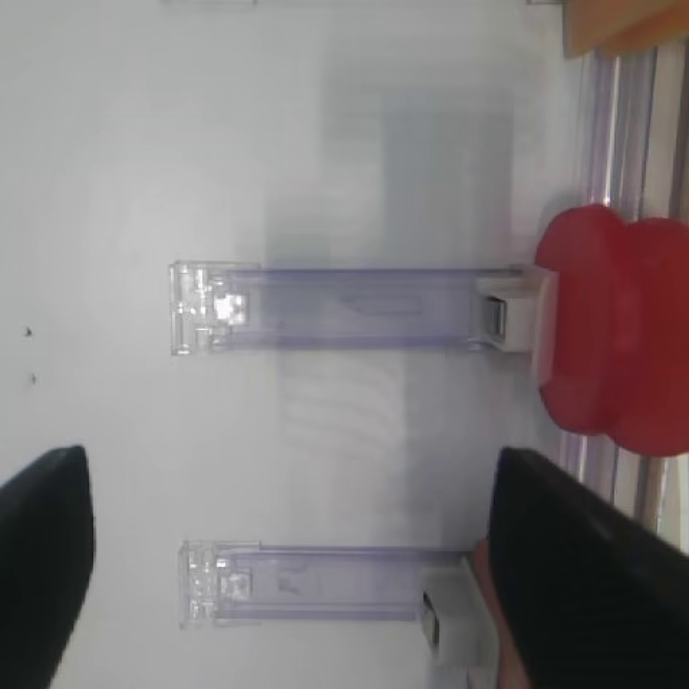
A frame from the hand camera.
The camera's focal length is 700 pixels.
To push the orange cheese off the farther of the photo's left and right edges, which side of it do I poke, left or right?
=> Right.
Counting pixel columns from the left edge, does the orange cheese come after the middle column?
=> Yes.
